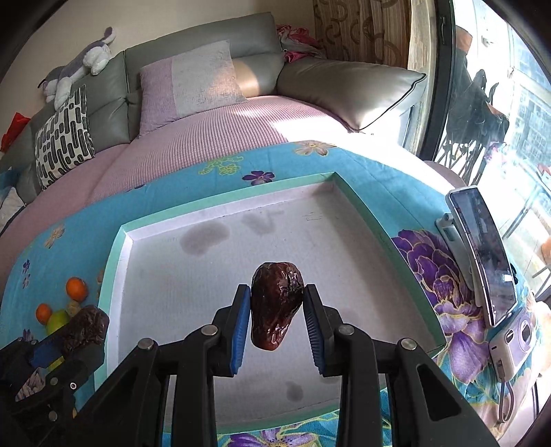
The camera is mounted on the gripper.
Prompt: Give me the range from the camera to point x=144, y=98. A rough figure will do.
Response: Depth: 56 centimetres.

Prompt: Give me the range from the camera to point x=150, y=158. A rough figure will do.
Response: Depth: 42 centimetres.

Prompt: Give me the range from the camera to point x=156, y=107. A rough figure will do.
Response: Depth: 55 centimetres.

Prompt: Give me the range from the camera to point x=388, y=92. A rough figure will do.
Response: Depth: 38 centimetres.

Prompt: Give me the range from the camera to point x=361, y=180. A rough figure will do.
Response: Depth: 28 centimetres.

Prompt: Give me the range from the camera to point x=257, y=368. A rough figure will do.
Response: Depth: 14 centimetres.

